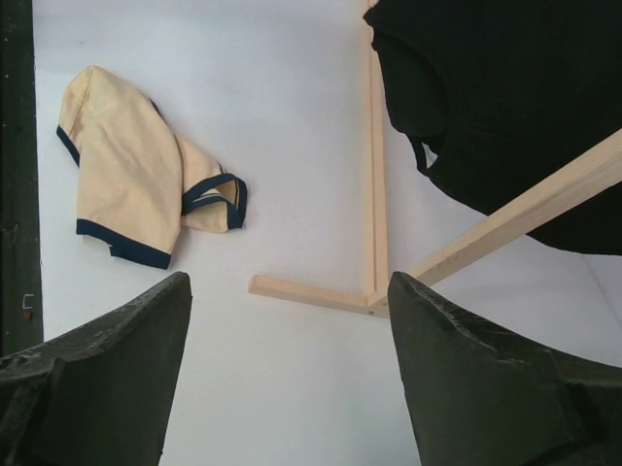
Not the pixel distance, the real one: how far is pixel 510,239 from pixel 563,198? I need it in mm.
about 52 millimetres
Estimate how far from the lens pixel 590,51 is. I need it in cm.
about 23.5 centimetres
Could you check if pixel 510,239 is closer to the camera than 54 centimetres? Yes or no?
yes
